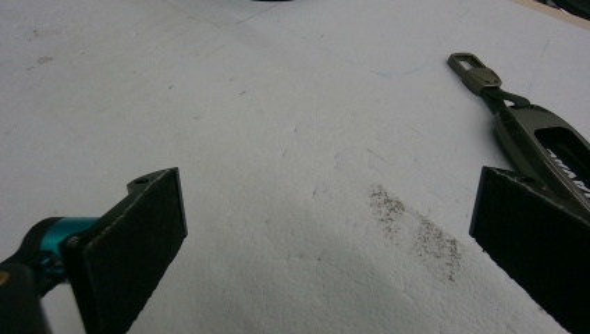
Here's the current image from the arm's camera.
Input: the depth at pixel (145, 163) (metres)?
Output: 0.150 m
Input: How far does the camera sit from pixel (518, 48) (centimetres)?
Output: 24.7 cm
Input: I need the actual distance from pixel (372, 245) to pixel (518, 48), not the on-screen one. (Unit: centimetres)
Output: 22.8 cm
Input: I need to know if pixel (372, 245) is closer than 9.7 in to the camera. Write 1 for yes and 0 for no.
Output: 1
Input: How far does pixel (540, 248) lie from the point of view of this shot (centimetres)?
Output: 7.2 cm
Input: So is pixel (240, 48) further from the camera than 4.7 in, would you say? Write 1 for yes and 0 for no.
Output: 1
